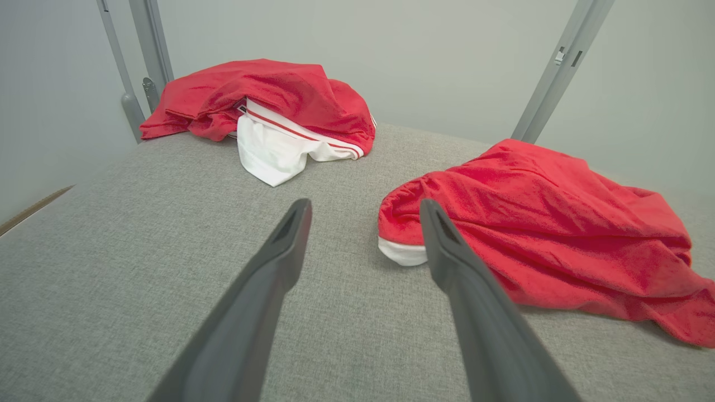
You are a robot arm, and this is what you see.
camera range to the garment at pixel (x=547, y=224):
192 mm
camera range to point (x=627, y=305):
193 mm
camera range to point (x=438, y=369):
167 mm
camera range to point (x=349, y=298):
194 mm
camera range to point (x=360, y=101):
359 mm
